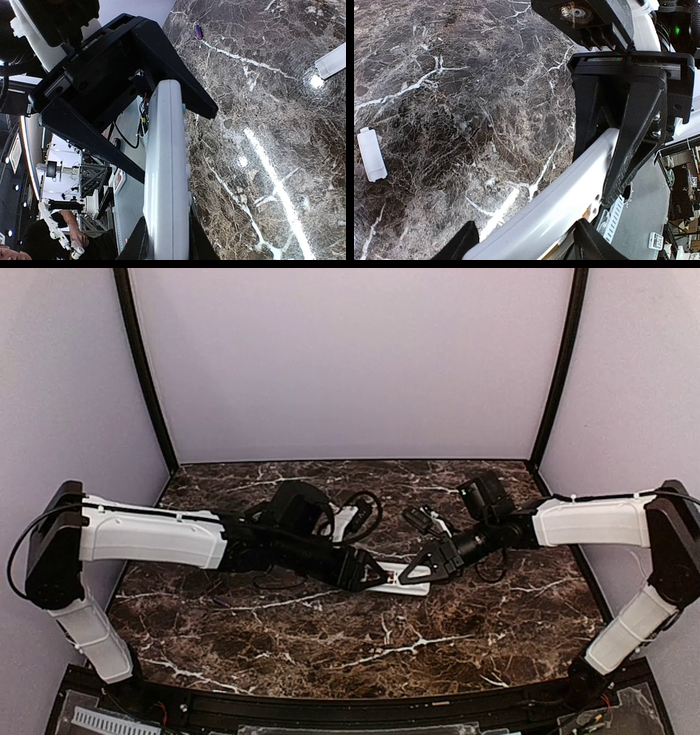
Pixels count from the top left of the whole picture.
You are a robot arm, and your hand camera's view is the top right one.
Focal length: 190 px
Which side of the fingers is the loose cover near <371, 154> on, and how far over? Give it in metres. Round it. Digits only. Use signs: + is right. -0.17
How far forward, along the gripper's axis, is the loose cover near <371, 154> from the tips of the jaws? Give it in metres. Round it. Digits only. 0.07
